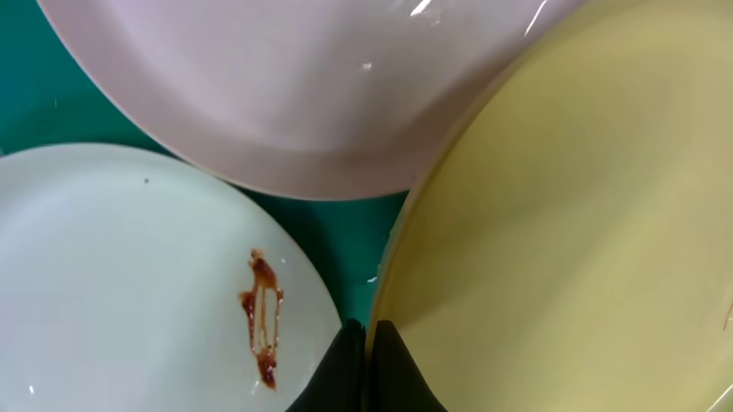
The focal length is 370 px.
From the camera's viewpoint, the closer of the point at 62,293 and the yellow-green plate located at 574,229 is the yellow-green plate located at 574,229.
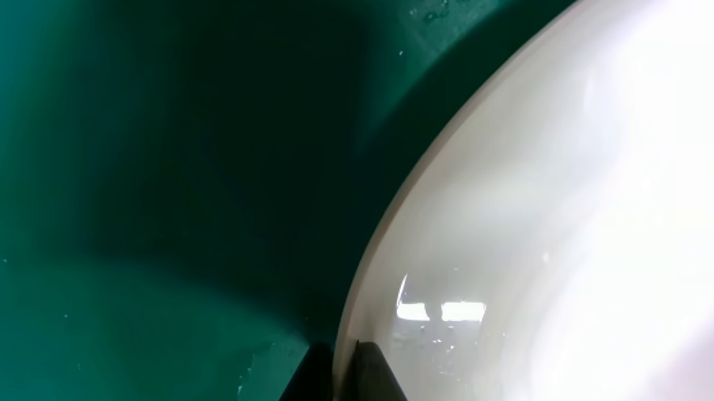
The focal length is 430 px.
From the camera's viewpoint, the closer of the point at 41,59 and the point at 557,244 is the point at 41,59.
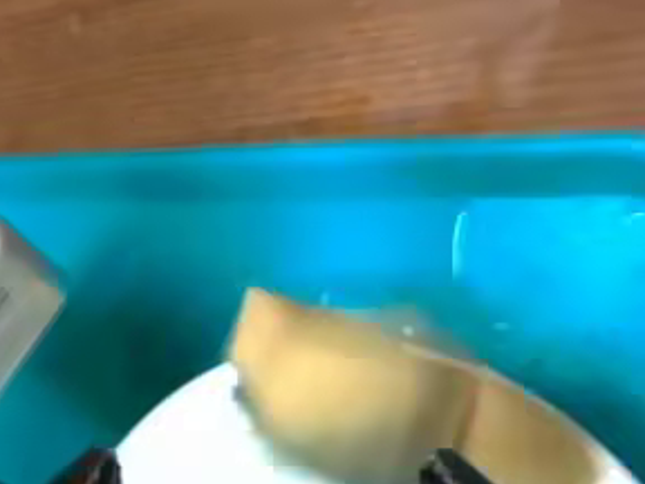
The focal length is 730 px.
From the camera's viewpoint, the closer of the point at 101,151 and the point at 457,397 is the point at 457,397.
